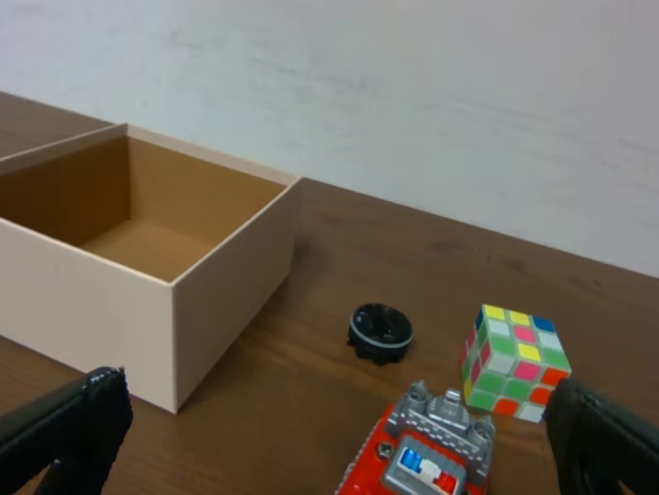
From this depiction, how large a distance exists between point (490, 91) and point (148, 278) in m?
0.45

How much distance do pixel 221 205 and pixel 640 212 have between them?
0.50 meters

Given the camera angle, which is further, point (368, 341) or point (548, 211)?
point (548, 211)

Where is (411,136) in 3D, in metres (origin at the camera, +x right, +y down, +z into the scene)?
(0.105, -0.142, 0.573)

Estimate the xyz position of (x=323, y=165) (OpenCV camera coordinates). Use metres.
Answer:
(-0.008, -0.115, 0.628)

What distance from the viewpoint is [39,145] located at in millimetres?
580

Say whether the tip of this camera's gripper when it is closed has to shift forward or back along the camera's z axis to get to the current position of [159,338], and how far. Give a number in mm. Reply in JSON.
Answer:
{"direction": "forward", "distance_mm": 155}

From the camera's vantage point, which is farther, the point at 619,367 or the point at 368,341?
the point at 619,367

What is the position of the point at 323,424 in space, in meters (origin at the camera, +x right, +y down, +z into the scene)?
(-0.004, 0.117, 0.295)

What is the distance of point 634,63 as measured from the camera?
474 millimetres

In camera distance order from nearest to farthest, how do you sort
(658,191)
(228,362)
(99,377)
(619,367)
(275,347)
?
(99,377), (228,362), (275,347), (619,367), (658,191)

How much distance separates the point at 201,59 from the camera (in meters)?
0.61

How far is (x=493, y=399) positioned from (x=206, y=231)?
0.977ft

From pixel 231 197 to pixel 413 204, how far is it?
0.952 ft

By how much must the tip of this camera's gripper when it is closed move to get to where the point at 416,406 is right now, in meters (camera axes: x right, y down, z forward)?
(0.048, 0.053, 0.151)

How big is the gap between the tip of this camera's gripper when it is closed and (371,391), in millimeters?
244

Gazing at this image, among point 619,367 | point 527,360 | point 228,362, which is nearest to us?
point 527,360

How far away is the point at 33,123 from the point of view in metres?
0.64

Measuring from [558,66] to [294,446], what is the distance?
1.577ft

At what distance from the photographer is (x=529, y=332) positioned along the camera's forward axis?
0.33 meters

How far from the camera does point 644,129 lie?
0.50 meters

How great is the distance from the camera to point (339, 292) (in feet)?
1.39

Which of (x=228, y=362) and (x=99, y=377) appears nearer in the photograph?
(x=99, y=377)

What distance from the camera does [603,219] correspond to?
1.824 feet

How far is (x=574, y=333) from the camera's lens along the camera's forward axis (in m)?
0.43

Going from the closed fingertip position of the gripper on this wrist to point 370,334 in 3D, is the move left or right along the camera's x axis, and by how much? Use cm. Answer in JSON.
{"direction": "right", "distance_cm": 3.1}

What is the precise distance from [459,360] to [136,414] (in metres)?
0.25
